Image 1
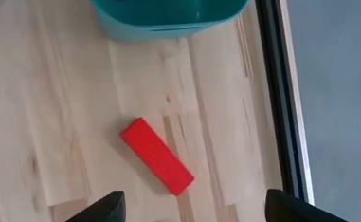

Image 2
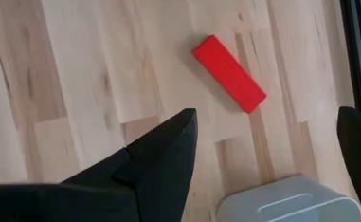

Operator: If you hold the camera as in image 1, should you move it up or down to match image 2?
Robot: down
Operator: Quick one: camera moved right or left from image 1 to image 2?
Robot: left
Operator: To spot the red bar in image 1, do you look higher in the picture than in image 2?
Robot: no
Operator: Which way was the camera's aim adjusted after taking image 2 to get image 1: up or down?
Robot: up
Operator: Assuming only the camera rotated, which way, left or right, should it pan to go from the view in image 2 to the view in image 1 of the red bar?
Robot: right
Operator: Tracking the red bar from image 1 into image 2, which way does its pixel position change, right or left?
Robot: right
